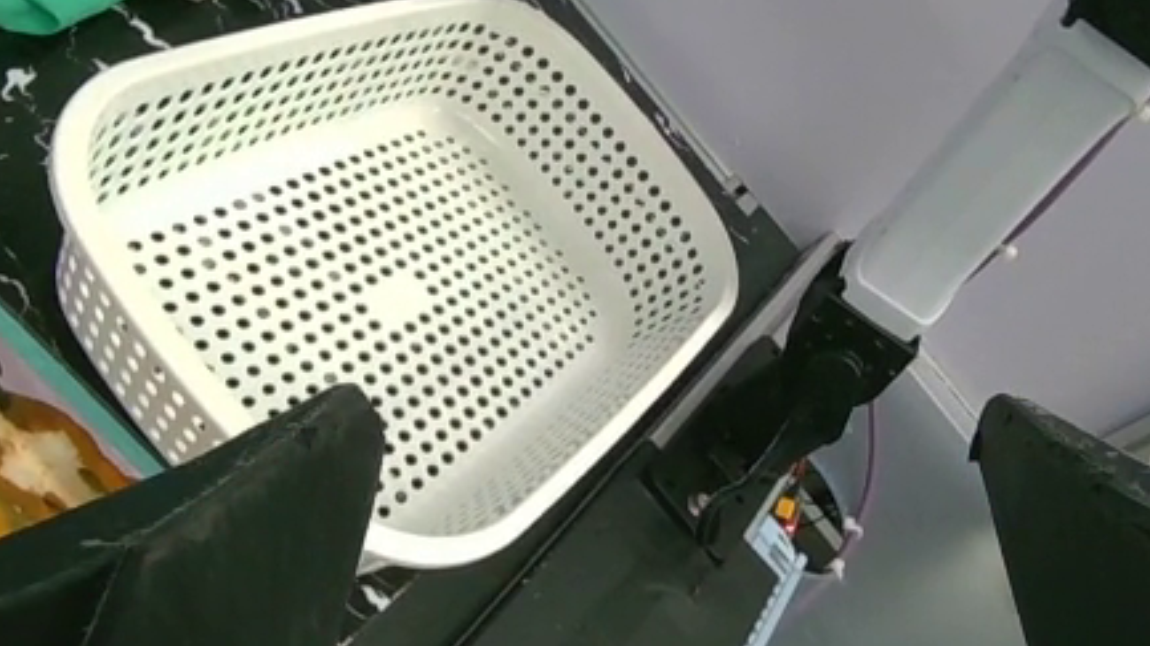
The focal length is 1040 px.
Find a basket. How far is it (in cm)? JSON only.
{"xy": [412, 200], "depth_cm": 58.9}
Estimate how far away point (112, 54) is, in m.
0.508
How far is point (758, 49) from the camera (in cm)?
91.0
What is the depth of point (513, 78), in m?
0.648
